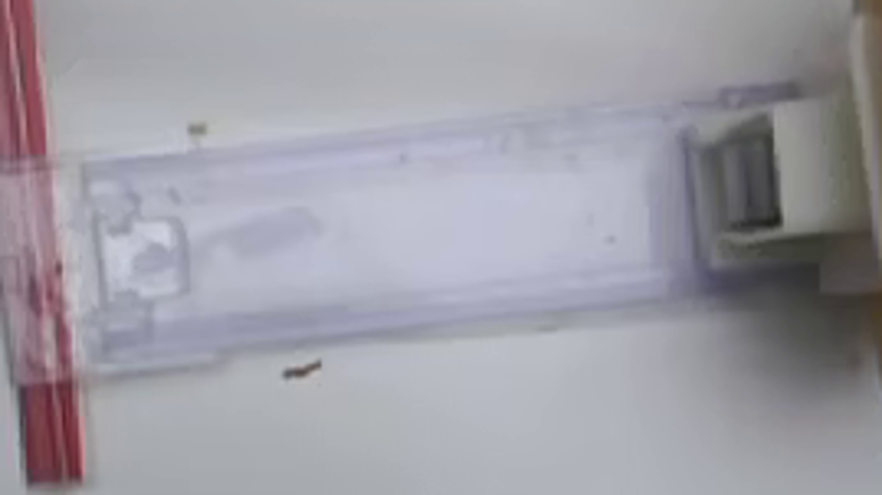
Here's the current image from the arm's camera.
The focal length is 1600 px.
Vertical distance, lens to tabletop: 11.1 inches
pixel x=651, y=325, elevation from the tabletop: 0.0 inches
